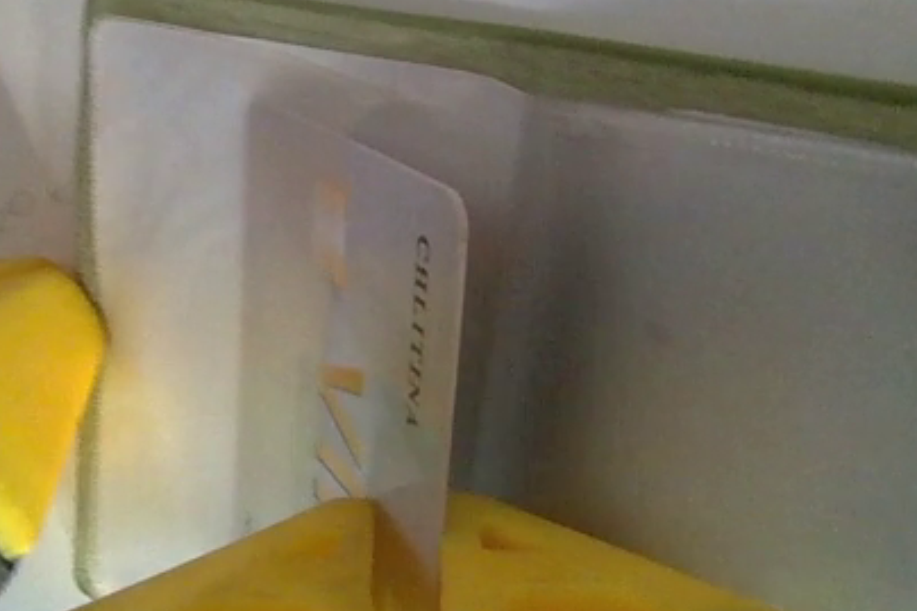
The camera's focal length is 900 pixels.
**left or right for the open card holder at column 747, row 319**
Right

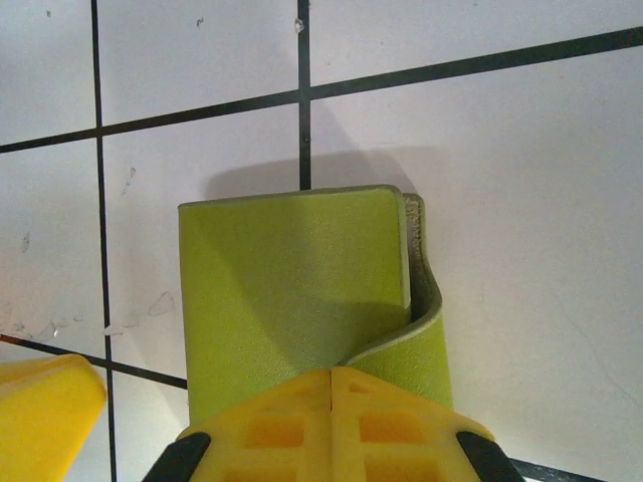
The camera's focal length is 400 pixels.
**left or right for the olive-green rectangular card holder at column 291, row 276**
Left

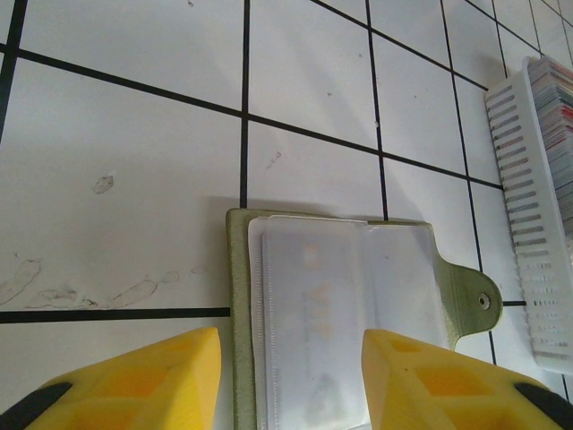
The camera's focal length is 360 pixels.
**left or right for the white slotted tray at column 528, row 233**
Right

